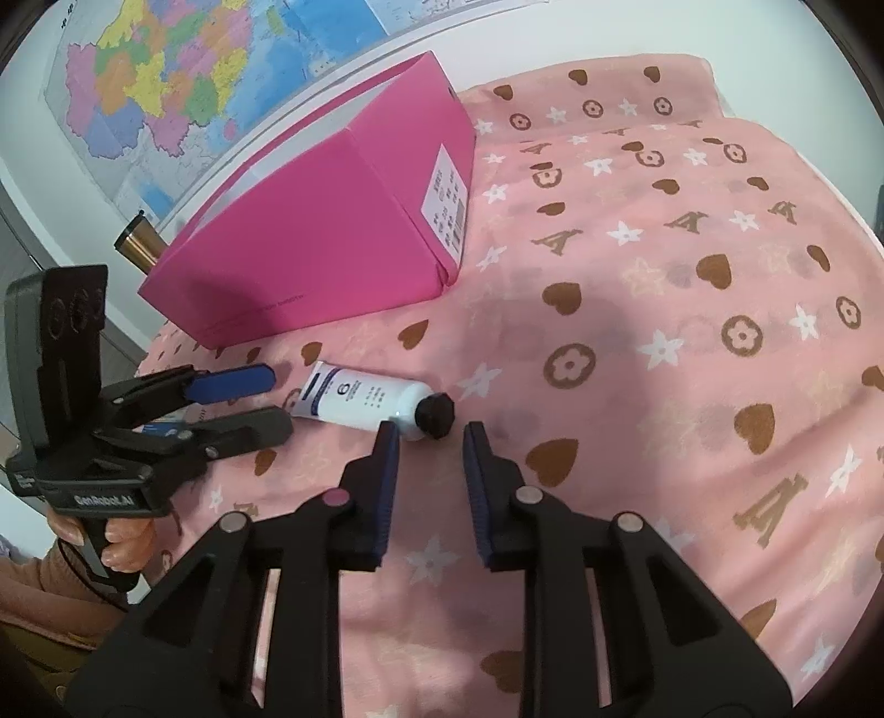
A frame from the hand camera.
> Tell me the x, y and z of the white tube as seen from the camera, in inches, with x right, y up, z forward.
(-1.0, -1.0, 5.5)
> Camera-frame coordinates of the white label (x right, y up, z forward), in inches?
(0.4, 3.3, 7.5)
